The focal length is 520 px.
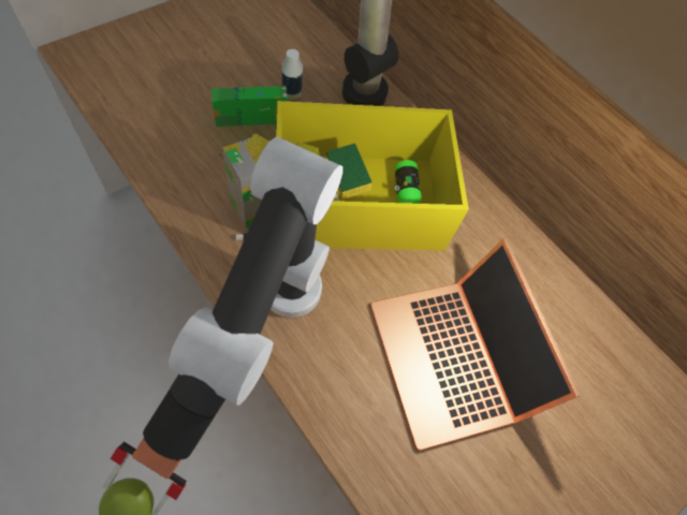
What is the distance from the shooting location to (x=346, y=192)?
111.6cm

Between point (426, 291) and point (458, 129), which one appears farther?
point (458, 129)

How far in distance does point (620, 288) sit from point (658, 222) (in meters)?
0.24

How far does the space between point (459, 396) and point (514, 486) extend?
18.3 cm

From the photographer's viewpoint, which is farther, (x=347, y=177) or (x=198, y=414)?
(x=347, y=177)

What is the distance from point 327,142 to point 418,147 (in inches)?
8.50

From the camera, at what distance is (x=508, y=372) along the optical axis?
1004 millimetres

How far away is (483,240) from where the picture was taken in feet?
3.95

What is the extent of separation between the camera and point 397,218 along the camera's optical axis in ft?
3.45

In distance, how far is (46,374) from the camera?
5.229ft

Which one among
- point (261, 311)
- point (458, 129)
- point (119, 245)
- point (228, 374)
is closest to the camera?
point (228, 374)

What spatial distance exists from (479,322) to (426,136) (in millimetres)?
445

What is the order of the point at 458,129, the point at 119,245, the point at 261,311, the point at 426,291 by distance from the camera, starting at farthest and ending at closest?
the point at 119,245
the point at 458,129
the point at 426,291
the point at 261,311

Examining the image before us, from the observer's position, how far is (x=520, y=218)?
124.4cm

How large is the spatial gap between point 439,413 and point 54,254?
143.7 centimetres

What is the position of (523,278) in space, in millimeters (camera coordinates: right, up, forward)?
(324, -38, 944)

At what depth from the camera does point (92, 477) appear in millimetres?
1477

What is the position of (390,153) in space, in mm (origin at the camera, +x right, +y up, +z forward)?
(113, 250, 1264)

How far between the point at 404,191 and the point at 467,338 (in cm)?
35.3

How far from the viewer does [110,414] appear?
61.41 inches

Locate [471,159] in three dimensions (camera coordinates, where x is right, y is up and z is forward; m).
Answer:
(0.383, 0.293, 1.562)

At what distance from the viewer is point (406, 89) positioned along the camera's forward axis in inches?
64.83
